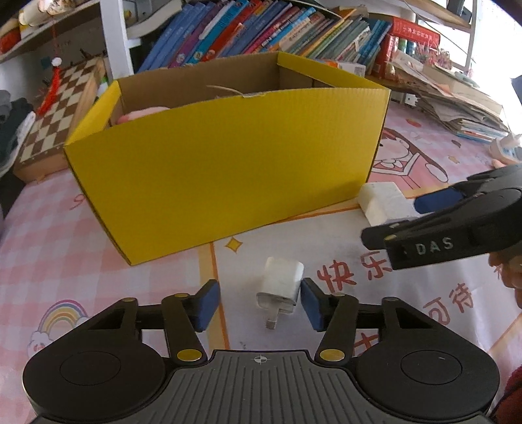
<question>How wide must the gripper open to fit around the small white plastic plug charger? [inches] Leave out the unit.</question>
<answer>0.9</answer>
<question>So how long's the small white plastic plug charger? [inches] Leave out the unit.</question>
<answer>1.9</answer>
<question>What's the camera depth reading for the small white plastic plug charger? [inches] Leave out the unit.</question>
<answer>5.7</answer>
